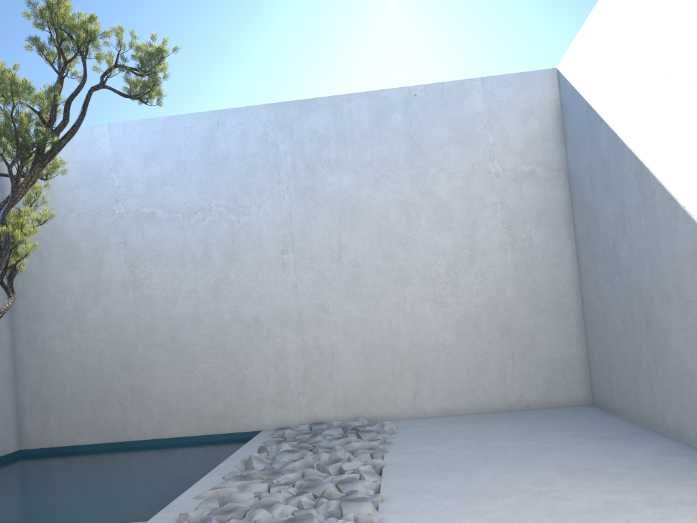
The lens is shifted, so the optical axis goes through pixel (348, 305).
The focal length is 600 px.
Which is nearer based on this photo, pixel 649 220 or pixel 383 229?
pixel 649 220

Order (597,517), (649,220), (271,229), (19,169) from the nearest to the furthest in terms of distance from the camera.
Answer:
(597,517) → (19,169) → (649,220) → (271,229)

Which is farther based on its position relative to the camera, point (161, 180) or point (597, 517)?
point (161, 180)

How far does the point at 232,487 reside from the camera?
10.4ft

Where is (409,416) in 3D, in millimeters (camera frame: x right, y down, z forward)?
(501, 914, 4950)

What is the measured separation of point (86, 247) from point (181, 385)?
4.78ft

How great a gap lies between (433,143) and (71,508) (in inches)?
147

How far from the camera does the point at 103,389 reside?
17.0ft

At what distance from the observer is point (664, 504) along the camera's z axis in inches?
91.4

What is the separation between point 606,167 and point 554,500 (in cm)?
249

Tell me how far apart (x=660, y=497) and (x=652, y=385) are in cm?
140

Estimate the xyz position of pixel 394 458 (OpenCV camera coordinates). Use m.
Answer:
(0.27, 0.90, 3.54)

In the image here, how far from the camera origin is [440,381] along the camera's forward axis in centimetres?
494

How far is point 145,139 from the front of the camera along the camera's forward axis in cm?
521

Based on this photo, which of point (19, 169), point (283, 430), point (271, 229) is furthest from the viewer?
point (271, 229)

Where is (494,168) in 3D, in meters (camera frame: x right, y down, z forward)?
(1.20, -1.12, 4.95)

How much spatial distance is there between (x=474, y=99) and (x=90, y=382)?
4.04 meters

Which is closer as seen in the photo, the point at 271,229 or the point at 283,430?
the point at 283,430

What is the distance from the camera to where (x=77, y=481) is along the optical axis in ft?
13.0

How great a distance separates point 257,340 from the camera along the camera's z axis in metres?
5.07

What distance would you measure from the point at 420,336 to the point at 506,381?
0.78 metres

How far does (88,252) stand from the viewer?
5.22 m

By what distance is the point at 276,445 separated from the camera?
4172 mm
